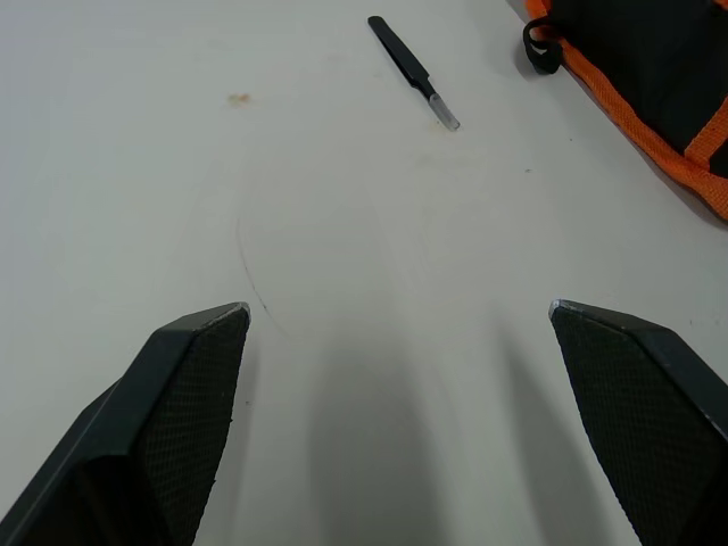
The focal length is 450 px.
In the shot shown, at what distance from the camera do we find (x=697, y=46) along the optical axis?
0.186 m

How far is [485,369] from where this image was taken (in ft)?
0.413

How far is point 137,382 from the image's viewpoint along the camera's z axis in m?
0.063

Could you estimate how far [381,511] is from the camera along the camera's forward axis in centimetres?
10.5

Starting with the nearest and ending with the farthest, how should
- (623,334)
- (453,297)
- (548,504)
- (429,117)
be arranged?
(623,334), (548,504), (453,297), (429,117)

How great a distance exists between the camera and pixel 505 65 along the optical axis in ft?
0.698

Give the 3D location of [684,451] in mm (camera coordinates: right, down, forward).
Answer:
(44, 25, 61)

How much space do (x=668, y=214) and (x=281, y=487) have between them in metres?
0.173

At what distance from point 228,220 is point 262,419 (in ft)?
0.224

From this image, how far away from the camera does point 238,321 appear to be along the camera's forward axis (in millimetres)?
96

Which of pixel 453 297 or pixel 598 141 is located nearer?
pixel 453 297

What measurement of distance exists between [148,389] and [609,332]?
0.076 meters

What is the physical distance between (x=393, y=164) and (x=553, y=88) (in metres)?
0.095

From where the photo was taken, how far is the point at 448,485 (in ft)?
0.356

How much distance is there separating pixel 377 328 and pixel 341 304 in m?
0.013

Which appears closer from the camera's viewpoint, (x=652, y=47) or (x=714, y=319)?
(x=714, y=319)

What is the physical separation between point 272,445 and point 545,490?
68 mm

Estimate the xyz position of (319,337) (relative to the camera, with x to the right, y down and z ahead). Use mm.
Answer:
(-13, 19, 131)

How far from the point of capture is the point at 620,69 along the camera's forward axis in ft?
0.684

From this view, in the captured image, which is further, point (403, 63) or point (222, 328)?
point (403, 63)

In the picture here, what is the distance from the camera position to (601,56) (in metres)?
0.215

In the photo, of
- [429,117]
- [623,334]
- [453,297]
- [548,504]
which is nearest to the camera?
[623,334]

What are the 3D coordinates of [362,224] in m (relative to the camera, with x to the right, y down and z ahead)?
(-0.001, -0.017, 0.156)
